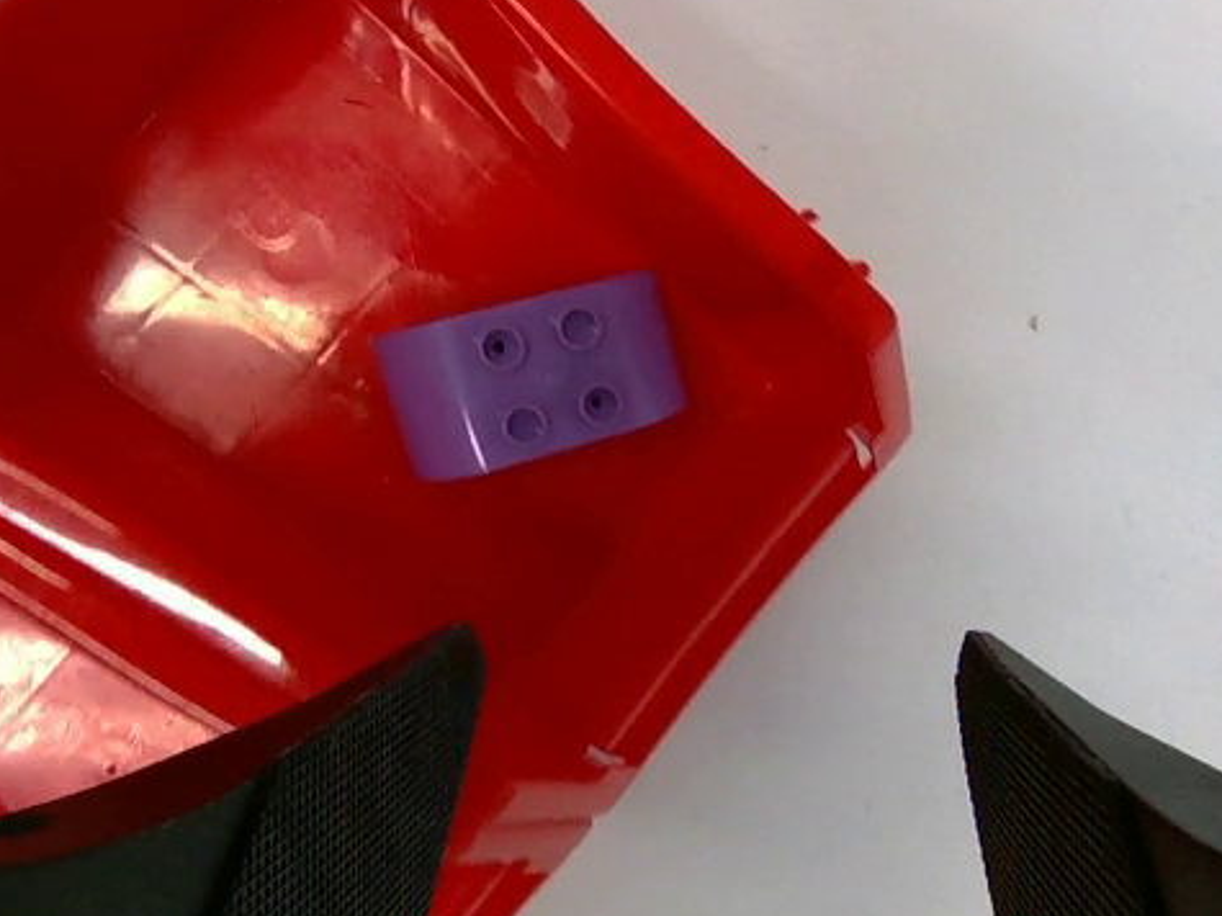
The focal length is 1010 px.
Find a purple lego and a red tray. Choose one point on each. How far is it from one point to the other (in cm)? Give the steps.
Purple lego: at (505, 387), depth ≈ 20.2 cm
Red tray: at (253, 137), depth ≈ 21.2 cm
Difference across the image ≈ 7.9 cm
Depth difference = 21.2 − 20.2 = 1.0 cm
Total distance = √(difference across the image² + depth difference²) = √(7.9² + 1.0²) = 8.0 cm
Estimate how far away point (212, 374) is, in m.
0.22
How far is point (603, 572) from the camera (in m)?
0.25
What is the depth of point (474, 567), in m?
0.24
